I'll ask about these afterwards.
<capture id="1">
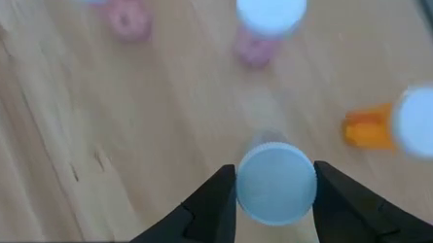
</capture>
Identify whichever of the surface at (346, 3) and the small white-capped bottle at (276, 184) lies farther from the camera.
The surface at (346, 3) is the farther one.

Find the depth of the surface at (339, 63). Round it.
About 0.18m.

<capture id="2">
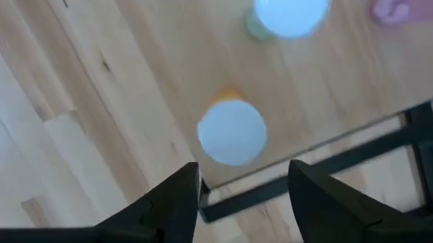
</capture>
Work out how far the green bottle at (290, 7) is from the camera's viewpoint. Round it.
It's 0.09m away.

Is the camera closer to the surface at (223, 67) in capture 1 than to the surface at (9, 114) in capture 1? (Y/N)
Y.

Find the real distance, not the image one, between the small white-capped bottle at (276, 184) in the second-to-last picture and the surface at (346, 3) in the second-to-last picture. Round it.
It's about 0.14m.

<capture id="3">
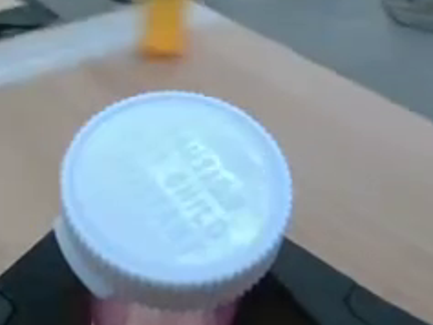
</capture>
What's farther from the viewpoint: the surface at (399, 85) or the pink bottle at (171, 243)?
The surface at (399, 85) is farther.

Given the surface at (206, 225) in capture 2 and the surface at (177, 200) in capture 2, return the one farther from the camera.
The surface at (206, 225) in capture 2 is farther.

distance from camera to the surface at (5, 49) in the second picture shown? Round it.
Estimated at 0.29m.

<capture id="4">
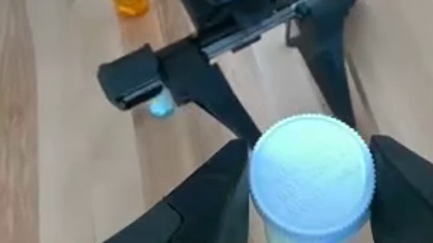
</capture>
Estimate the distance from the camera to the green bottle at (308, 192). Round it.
The camera is 0.09m from the green bottle at (308, 192).

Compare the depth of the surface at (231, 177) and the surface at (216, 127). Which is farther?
The surface at (216, 127) is deeper.

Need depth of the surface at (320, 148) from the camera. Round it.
Depth: 0.10m.

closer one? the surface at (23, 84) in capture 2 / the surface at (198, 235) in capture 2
That's the surface at (23, 84) in capture 2.

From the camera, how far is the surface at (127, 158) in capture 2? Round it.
I'd estimate 0.33m.

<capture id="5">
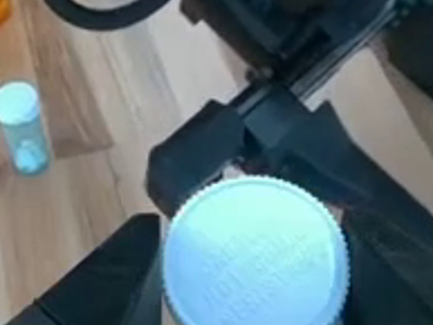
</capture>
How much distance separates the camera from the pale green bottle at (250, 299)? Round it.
I'd estimate 0.10m.

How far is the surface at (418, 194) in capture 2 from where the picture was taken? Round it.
Close to 0.34m.

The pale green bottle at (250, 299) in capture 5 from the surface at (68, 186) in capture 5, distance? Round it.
It's about 0.37m.

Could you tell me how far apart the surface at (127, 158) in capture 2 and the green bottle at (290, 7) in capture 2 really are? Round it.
I get 0.28m.

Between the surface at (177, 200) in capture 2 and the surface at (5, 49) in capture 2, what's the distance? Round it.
Around 0.33m.

